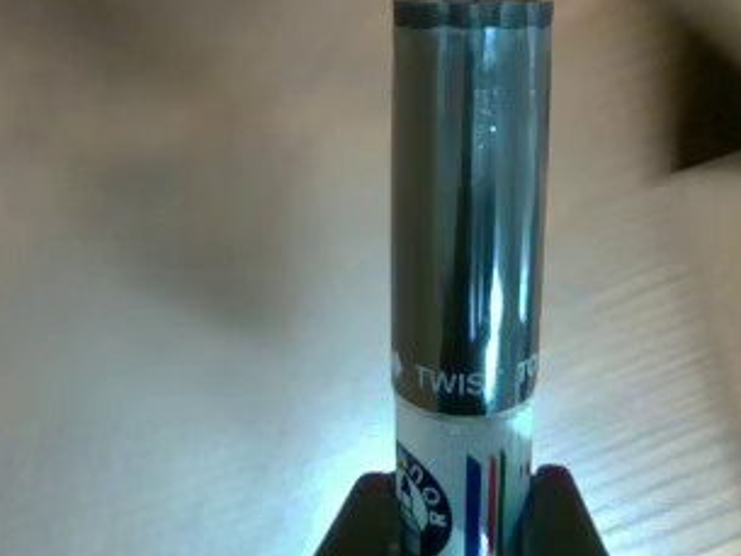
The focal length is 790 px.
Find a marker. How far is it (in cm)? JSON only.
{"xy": [472, 40], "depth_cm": 6.8}
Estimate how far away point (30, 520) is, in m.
0.206
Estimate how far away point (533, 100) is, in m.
0.072
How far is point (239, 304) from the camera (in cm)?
21.7
